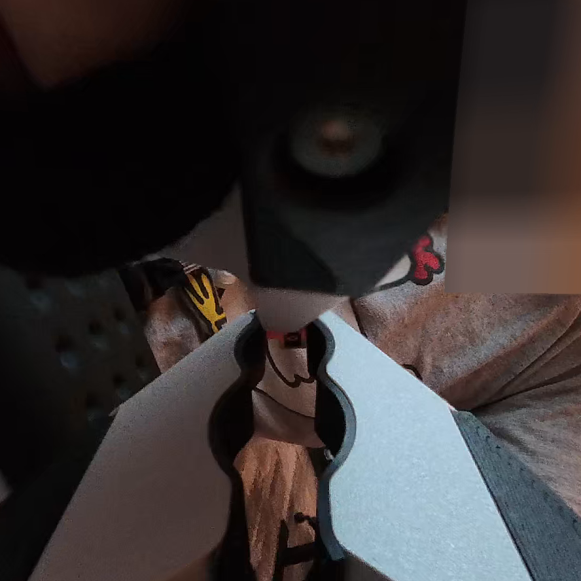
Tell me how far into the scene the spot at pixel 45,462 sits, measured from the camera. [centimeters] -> 15.4 cm
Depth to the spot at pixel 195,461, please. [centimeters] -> 8.2 cm
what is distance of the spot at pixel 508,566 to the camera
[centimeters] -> 6.4 cm
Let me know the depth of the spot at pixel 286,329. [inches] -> 4.6 in
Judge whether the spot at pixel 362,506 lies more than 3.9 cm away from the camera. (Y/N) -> Y
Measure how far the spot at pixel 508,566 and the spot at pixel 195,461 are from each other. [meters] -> 0.048 m
